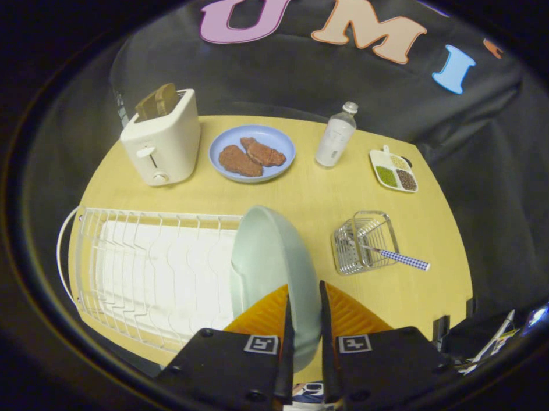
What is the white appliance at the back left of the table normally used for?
It is normally used for toasting slices of bread.
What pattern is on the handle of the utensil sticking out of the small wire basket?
The handle has a blue and white checkered pattern.
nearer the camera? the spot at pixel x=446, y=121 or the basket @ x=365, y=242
the basket @ x=365, y=242
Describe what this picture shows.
A gripper holds a pale green dish by a white wire rack on a light yellow table, with a toaster, a blue plate of brown food, a bottle, a small divided dish and a wire utensil basket around it.
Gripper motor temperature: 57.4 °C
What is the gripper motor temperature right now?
57.4 °C
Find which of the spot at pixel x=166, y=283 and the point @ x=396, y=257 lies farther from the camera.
the spot at pixel x=166, y=283
